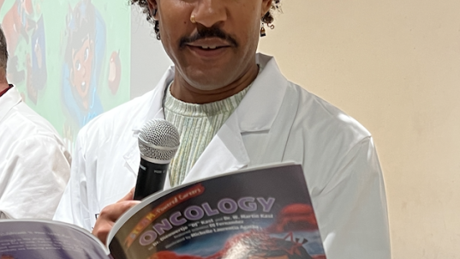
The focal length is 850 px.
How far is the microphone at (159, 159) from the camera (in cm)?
95.6
